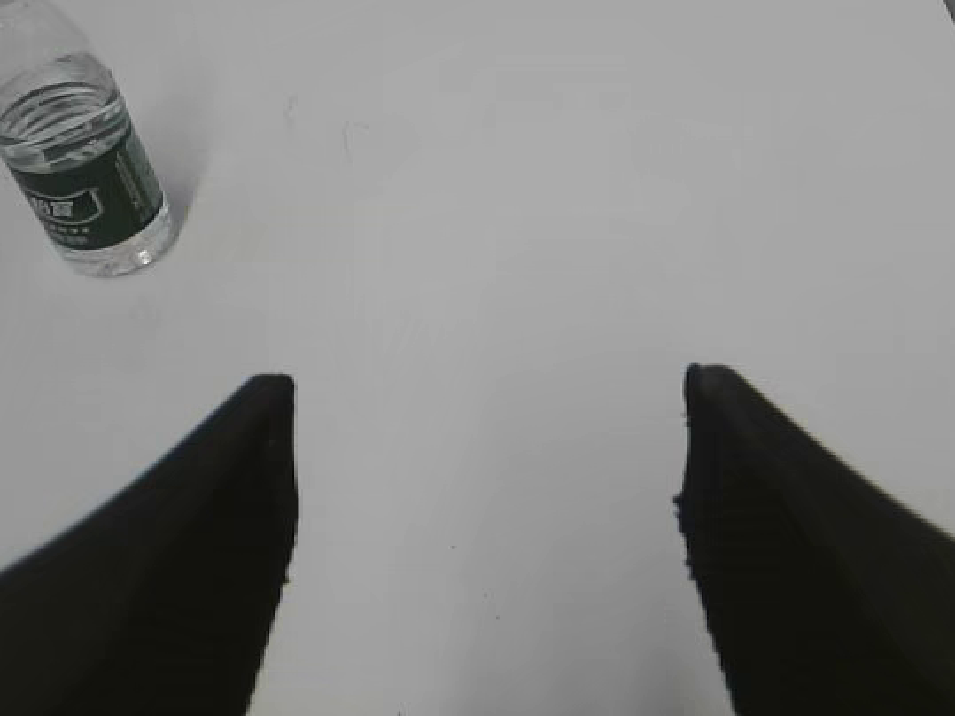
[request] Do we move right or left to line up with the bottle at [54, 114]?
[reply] Left
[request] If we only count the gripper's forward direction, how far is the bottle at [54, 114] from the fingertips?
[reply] 27.1 cm
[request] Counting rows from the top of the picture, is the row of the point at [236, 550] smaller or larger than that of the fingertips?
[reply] Larger
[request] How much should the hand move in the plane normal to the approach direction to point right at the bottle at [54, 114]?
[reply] 18.2 cm left, 2.5 cm down
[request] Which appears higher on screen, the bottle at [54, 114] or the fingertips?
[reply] The bottle at [54, 114]
